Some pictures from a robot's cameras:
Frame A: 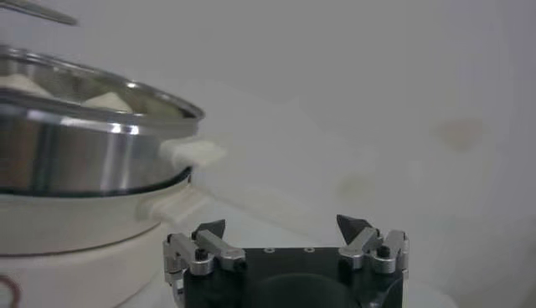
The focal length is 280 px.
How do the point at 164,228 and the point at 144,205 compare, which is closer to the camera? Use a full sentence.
In the depth comparison of the point at 164,228 and the point at 144,205, the closer one is the point at 144,205.
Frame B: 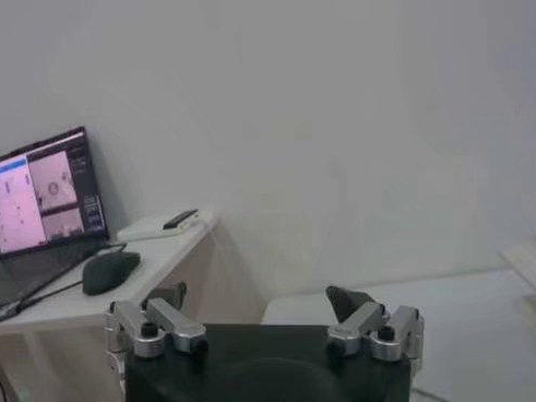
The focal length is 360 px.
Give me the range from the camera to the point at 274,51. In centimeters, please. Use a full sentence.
The distance from the camera to the point at 274,51 comes out to 62.4 cm.
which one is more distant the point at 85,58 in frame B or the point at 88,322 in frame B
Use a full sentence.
Of the point at 85,58 in frame B and the point at 88,322 in frame B, the more distant from the viewpoint is the point at 85,58 in frame B.
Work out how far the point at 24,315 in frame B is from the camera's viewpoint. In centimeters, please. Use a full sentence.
Measured from the camera, the point at 24,315 in frame B is 47.9 cm away.
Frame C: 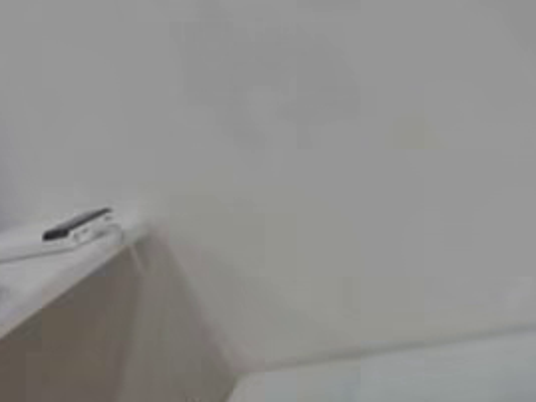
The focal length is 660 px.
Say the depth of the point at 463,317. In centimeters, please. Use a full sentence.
Relative to the camera, the point at 463,317 sits at a depth of 67.5 cm.
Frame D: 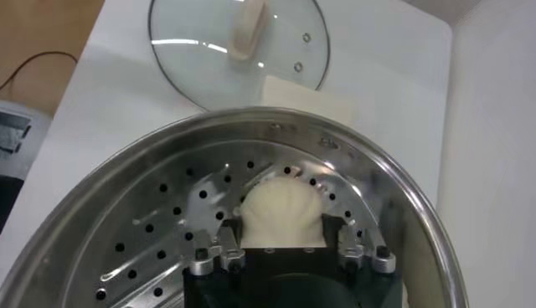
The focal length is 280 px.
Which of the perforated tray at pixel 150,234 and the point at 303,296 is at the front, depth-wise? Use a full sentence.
The nearer to the camera, of the perforated tray at pixel 150,234 and the point at 303,296, is the point at 303,296.
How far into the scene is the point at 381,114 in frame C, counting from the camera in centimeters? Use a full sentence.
The point at 381,114 in frame C has a depth from the camera of 65.7 cm.
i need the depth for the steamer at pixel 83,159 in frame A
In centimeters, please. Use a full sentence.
The distance between the lens and the steamer at pixel 83,159 in frame A is 22.1 cm.
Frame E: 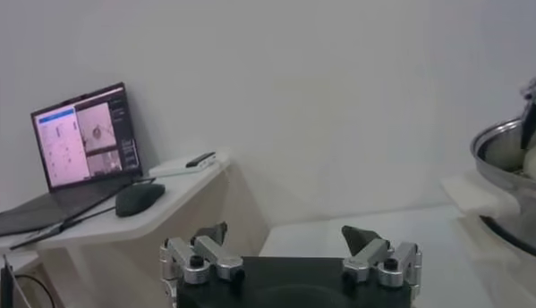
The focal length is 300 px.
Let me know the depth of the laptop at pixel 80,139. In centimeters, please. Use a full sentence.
The laptop at pixel 80,139 has a depth from the camera of 81.9 cm.
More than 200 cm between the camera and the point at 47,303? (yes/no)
No.
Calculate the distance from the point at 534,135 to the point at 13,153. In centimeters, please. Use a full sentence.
In the real scene, the point at 534,135 and the point at 13,153 are separated by 129.8 cm, point to point.
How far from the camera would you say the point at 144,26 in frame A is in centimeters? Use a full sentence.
The picture puts the point at 144,26 in frame A at a depth of 64.3 cm.
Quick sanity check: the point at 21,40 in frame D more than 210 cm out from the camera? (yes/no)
No.
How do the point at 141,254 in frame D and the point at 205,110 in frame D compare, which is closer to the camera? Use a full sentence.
Comparing how far the point at 141,254 in frame D and the point at 205,110 in frame D are from the camera, the nearer is the point at 141,254 in frame D.
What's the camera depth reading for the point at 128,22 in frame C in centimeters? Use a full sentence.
The scene depth at the point at 128,22 in frame C is 70.7 cm.
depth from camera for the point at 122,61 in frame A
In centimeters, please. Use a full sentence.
In camera coordinates, the point at 122,61 in frame A has a depth of 65.8 cm.
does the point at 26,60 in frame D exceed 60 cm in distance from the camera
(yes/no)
Yes.
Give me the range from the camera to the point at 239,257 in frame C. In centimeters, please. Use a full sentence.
The scene depth at the point at 239,257 in frame C is 72.9 cm.
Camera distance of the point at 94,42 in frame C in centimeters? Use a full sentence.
The point at 94,42 in frame C has a depth from the camera of 72.1 cm.
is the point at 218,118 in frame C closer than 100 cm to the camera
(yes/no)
Yes.
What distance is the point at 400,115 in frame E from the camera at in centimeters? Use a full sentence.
The range from the camera to the point at 400,115 in frame E is 61.1 cm.
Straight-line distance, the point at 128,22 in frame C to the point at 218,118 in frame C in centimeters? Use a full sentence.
Taking depth into account, the point at 128,22 in frame C and the point at 218,118 in frame C are 13.5 cm apart.
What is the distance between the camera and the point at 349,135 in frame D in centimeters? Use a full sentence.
The scene depth at the point at 349,135 in frame D is 21.8 cm.
